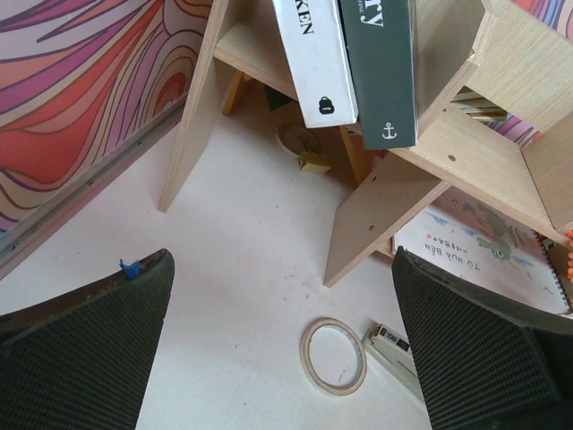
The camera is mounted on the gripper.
depth check: the point at column 291, row 45 vs the point at column 414, row 241, which is farther
Answer:
The point at column 414, row 241
How far into the scene is the point at column 524, row 403, counting from the camera?
Answer:
Roughly 7.0 cm
Estimate, in the real 3D scene, the distance from the point at column 224, row 37 to the point at column 421, row 64.
Answer:
Roughly 18.1 cm
Report the depth value at the point at column 35, row 54.
Answer:
Roughly 32.9 cm
What is the Euclidean distance between the point at column 524, row 403 and the point at column 35, row 54?
Answer:
Roughly 42.9 cm
How far away from the viewer does the point at column 79, row 245 sit?
Answer:
Roughly 39.5 cm
Using depth, how far is the point at column 79, row 245 from the point at column 414, row 241?
Answer:
Roughly 39.4 cm
Find the depth of the point at column 421, row 64.
Answer:
Roughly 32.6 cm
